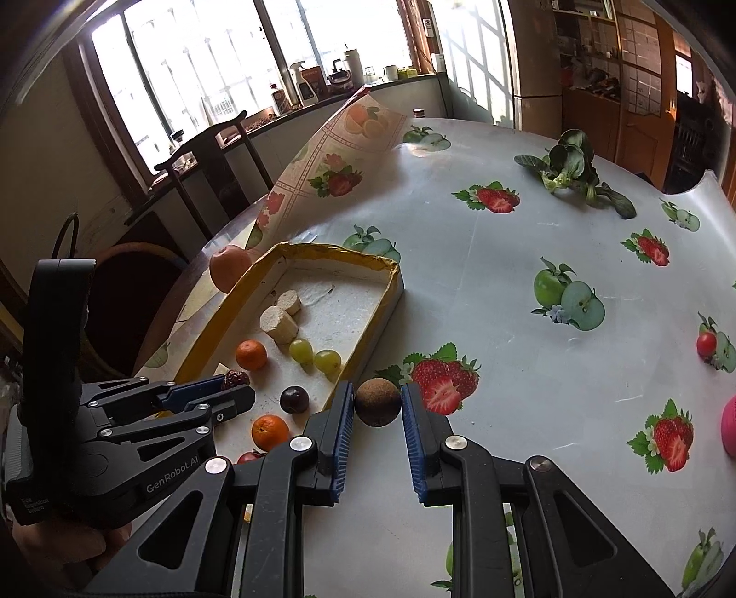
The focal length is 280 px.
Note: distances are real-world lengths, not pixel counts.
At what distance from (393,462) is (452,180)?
0.375 m

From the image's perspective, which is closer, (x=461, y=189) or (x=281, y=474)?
(x=281, y=474)

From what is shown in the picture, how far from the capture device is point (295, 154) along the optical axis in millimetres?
1173

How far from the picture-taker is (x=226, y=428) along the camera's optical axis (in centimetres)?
25.8

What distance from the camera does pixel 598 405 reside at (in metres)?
0.187

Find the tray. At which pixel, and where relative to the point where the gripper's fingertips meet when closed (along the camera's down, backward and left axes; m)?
[368, 338], offset (-0.017, -0.127, 0.007)

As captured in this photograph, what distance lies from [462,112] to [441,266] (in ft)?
5.469

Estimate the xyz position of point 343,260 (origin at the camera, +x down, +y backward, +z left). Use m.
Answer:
(-0.068, -0.340, 0.038)

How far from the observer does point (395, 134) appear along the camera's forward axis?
45.3 cm

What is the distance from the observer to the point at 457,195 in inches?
14.17

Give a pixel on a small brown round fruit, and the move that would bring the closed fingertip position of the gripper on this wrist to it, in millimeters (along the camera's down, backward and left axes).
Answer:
[377, 401], offset (-1, 14, 0)

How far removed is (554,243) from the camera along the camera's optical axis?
290 millimetres

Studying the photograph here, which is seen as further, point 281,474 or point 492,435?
point 492,435

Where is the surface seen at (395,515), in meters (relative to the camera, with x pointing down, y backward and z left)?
(0.155, -0.181, -0.016)

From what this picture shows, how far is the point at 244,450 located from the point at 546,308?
0.341 metres

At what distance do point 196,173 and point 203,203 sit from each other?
0.148 meters

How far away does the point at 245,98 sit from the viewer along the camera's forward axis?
1023mm

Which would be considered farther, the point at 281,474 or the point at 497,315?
the point at 497,315

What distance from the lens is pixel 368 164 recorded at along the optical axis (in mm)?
443
